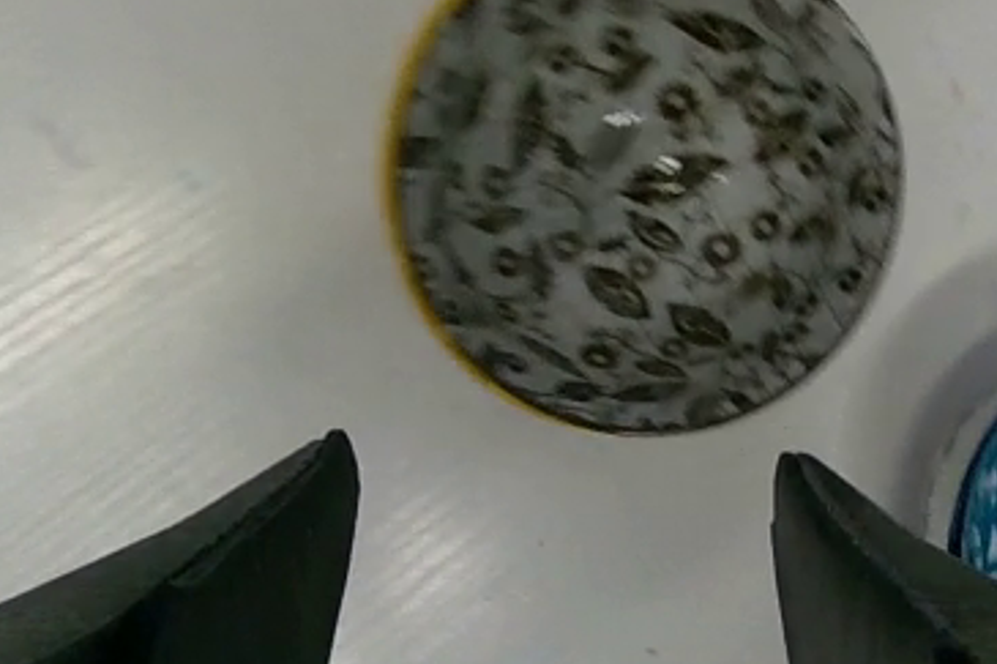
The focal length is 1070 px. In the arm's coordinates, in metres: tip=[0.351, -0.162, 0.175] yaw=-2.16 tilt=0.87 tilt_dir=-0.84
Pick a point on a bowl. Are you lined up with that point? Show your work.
Bowl: pixel (648, 146)
Going straight down, the gripper lands at: (429, 381)
Error right in the image ≈ 0.055 m
Error up in the image ≈ 0.066 m
Image right, in the arm's axes = (cos(yaw), sin(yaw)) = (cos(-2.16), sin(-2.16)) = (-0.556, -0.831)
Image up, in the arm's axes = (-sin(yaw), cos(yaw)) = (0.831, -0.556)
Move = error right × image right + error up × image up = 0.055 × (-0.556, -0.831) + 0.066 × (0.831, -0.556) = (0.024, -0.082) m
Goal = tip + move = (0.351, -0.162) + (0.024, -0.082) = (0.375, -0.244) m
Length of the move = √(0.024² + (-0.082)²) = 0.085 m
Lined up (within 0.02 m)? 0.085 ≥ 0.02, so no
